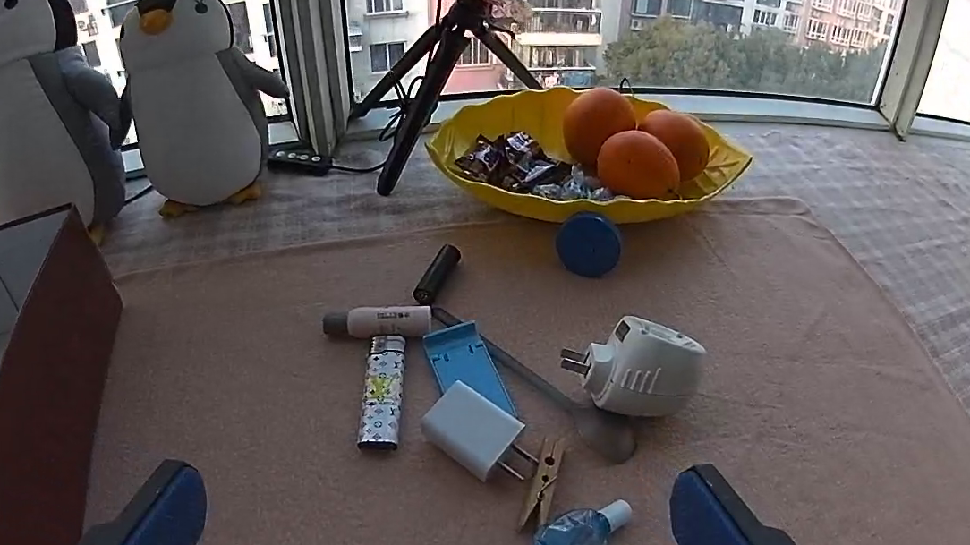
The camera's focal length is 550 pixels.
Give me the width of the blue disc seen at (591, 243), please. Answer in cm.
5.0
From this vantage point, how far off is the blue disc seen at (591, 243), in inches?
15.4
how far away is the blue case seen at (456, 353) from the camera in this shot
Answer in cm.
34.9
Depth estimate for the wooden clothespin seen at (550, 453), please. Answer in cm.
29.0
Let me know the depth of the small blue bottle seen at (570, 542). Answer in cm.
24.4
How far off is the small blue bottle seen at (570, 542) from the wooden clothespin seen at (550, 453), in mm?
57
